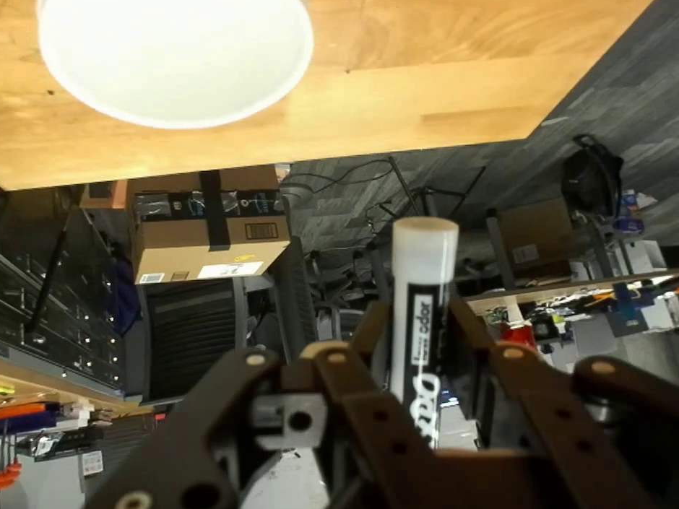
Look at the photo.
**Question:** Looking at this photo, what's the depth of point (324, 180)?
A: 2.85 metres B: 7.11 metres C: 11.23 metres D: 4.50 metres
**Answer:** A: 2.85 metres

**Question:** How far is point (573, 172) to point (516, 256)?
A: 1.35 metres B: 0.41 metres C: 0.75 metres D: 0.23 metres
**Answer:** C: 0.75 metres

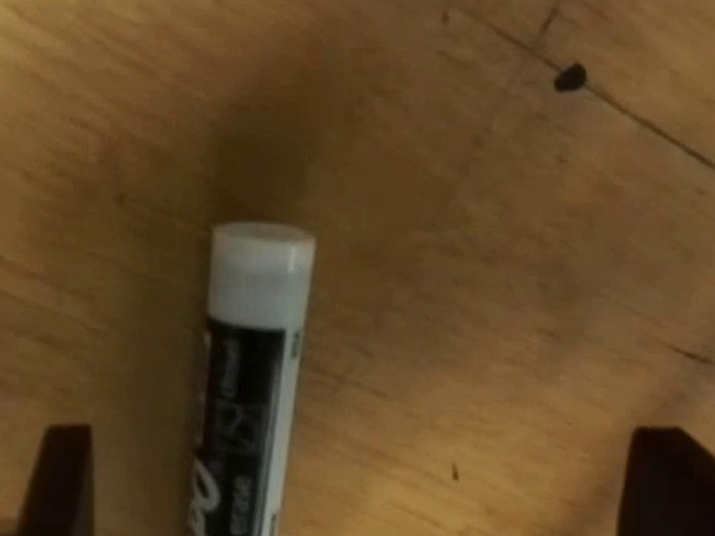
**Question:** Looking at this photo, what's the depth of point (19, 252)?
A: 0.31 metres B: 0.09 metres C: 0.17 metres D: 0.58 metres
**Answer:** C: 0.17 metres

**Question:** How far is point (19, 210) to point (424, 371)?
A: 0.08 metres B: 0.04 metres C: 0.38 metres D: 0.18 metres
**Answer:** A: 0.08 metres

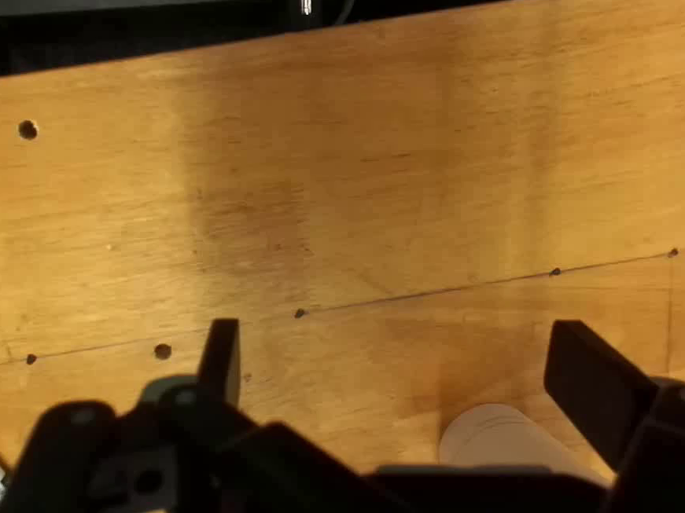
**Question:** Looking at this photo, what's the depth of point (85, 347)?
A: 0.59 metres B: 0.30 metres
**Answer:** B: 0.30 metres

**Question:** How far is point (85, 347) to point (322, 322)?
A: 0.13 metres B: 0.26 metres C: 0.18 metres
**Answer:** A: 0.13 metres

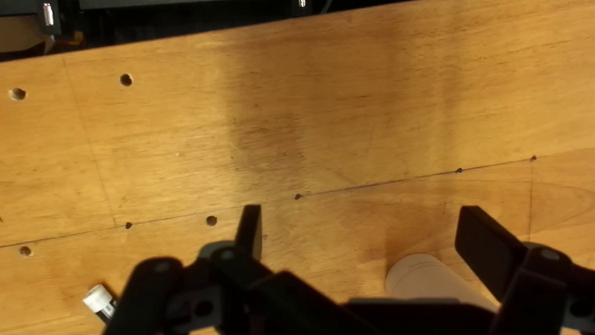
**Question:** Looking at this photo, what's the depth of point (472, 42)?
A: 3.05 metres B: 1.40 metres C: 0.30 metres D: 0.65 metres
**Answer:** C: 0.30 metres

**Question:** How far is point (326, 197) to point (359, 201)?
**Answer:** 0.03 metres.

